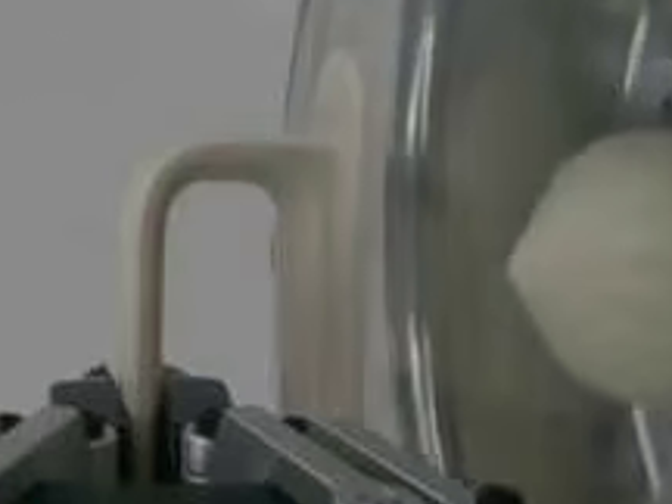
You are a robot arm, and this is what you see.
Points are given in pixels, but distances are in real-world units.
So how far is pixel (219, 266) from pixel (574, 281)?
Close to 0.263 meters.
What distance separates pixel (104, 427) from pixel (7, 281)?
Approximately 0.321 meters.
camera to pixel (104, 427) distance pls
Roughly 0.206 meters.
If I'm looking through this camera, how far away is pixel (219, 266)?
0.529 meters from the camera.
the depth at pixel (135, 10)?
I'd say 0.503 meters.
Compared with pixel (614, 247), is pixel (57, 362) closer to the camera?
No
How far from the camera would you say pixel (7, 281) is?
Maybe 0.504 meters.
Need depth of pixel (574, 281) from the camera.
It's about 0.296 meters away.
